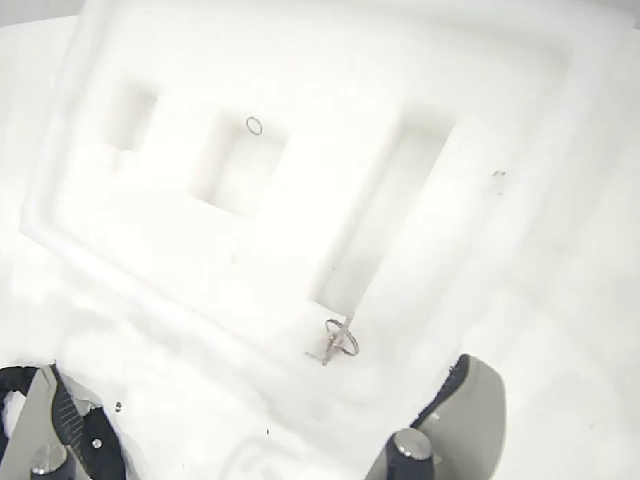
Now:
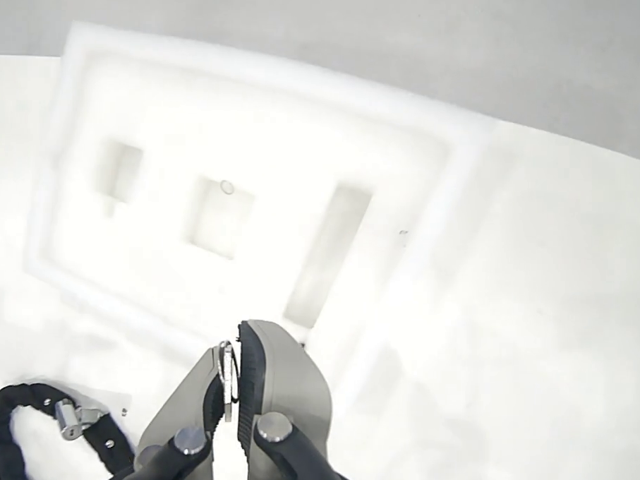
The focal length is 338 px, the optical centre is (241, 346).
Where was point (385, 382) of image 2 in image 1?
hidden
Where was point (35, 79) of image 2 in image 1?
[64, 38]
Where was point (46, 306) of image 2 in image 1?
[49, 280]
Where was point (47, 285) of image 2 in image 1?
[52, 256]
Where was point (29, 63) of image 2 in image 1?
[60, 23]
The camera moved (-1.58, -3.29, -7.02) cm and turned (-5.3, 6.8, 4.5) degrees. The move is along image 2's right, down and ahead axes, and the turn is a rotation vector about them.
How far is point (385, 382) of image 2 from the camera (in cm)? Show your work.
Match in image 1: hidden, so can't triangulate
Estimated depth ≈ 26.1 cm
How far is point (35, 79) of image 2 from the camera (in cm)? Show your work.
Match in image 1: (64, 38)
Lens distortion: too large to triangulate
Estimated depth ≈ 30.8 cm
